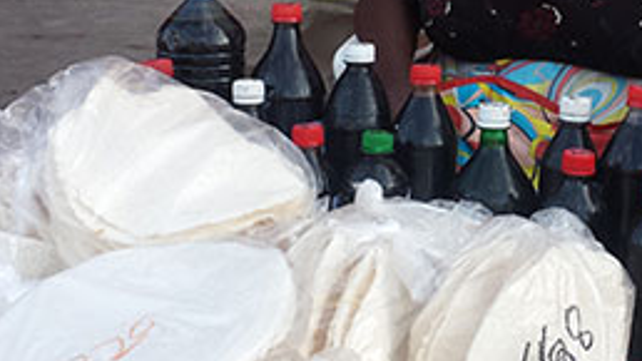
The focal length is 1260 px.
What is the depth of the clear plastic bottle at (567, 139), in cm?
186.2
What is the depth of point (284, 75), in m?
2.102
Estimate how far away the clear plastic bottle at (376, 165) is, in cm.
185.9
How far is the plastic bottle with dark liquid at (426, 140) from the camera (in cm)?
194.5
